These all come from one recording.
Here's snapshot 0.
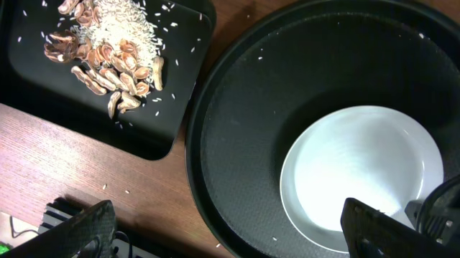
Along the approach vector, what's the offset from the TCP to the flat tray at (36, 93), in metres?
0.220 meters
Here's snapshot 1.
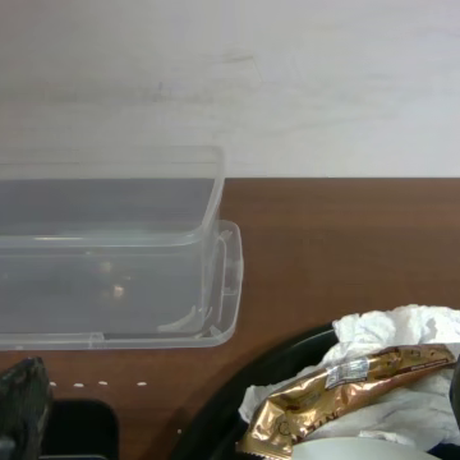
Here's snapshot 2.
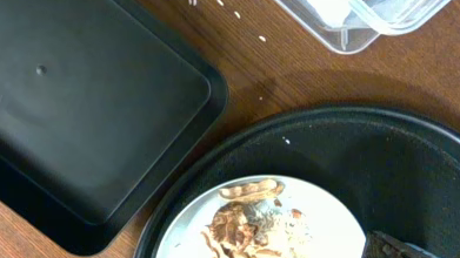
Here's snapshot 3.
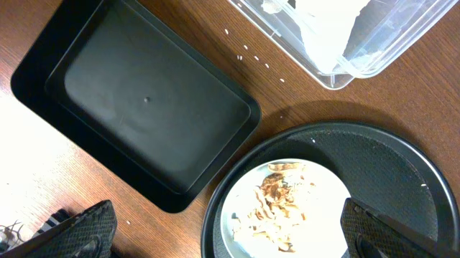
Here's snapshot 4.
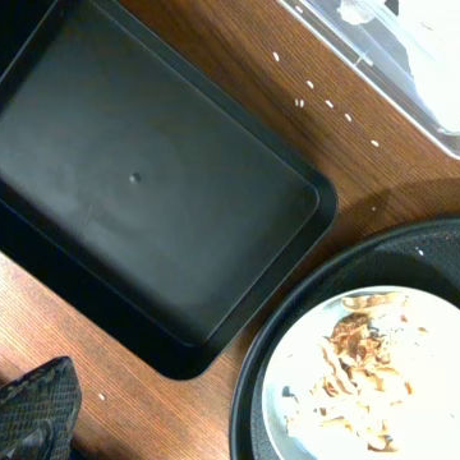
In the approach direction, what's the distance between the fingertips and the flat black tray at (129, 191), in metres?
0.236 meters
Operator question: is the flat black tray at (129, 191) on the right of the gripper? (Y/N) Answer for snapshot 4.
N
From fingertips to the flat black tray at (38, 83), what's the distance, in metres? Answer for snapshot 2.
0.269 meters
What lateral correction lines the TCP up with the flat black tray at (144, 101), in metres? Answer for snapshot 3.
0.120 meters to the left
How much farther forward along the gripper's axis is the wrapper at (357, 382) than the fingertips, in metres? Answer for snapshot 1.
0.123 meters
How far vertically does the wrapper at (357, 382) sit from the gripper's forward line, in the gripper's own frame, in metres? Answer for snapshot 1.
0.130 meters down
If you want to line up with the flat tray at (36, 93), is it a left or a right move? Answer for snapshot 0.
left
